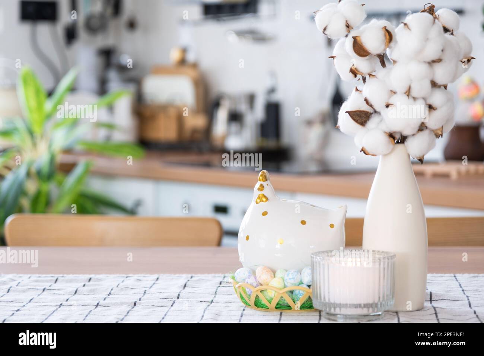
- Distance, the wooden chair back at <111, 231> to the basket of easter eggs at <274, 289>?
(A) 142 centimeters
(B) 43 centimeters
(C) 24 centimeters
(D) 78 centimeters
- D
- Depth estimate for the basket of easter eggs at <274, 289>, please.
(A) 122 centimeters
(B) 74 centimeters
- A
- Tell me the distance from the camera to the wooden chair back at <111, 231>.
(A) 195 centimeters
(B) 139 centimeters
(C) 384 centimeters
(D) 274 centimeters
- A
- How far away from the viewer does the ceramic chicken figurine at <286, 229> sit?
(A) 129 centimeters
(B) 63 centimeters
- A
